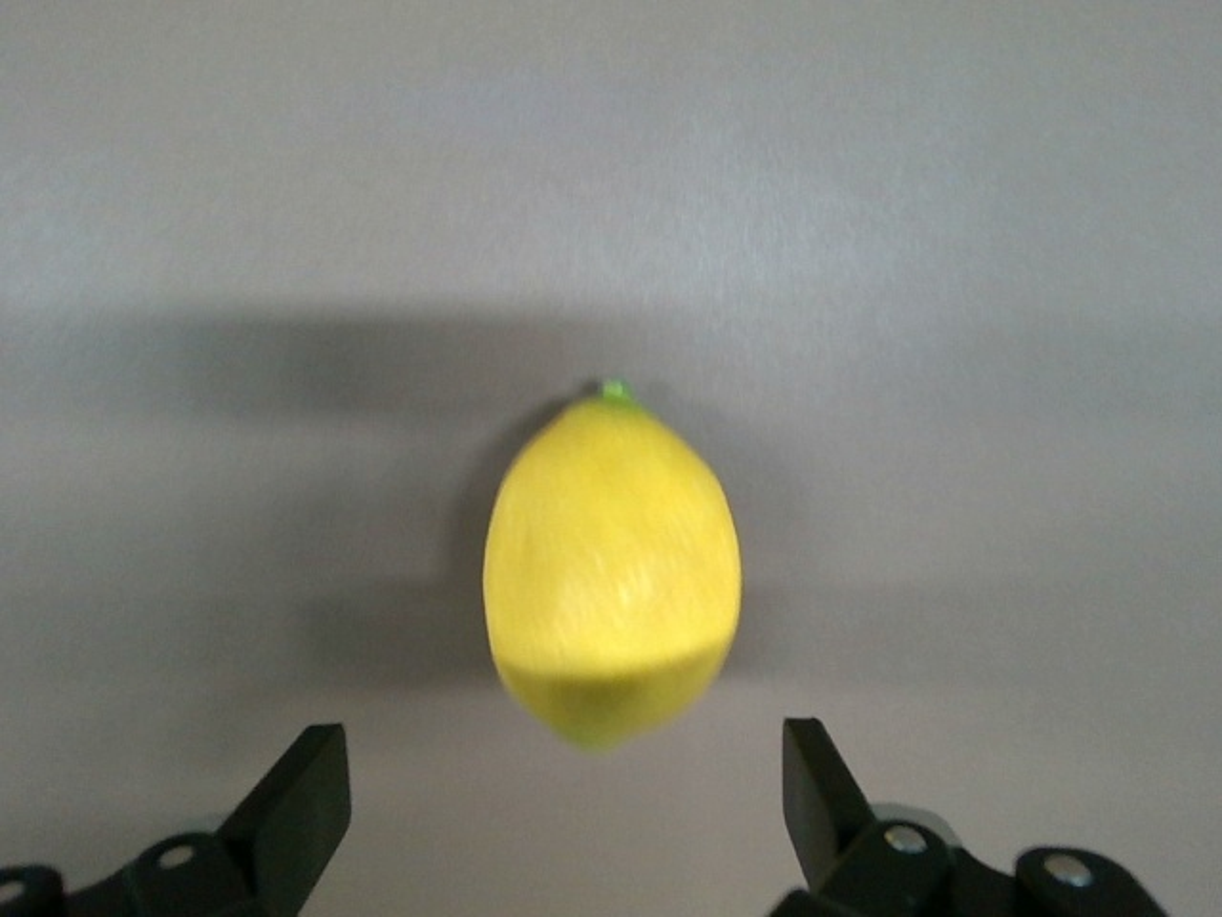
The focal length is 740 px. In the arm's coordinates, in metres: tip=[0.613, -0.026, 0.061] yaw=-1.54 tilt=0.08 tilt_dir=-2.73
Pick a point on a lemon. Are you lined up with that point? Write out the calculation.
Lemon: at (608, 568)
Spot straight below the gripper: (567, 727)
Error right in the image ≈ 0.009 m
Error up in the image ≈ 0.038 m
Image right, in the arm's axes = (cos(yaw), sin(yaw)) = (cos(-1.54), sin(-1.54)) = (0.031, -1.000)
Image up, in the arm's axes = (-sin(yaw), cos(yaw)) = (1.000, 0.031)
Move = error right × image right + error up × image up = 0.009 × (0.031, -1.000) + 0.038 × (1.000, 0.031) = (0.038, -0.008) m
Goal = tip + move = (0.613, -0.026) + (0.038, -0.008) = (0.651, -0.034) m
Distance to move = √(0.038² + (-0.008)²) = 0.039 m
Lined up (within 0.02 m)? 0.039 ≥ 0.02, so no
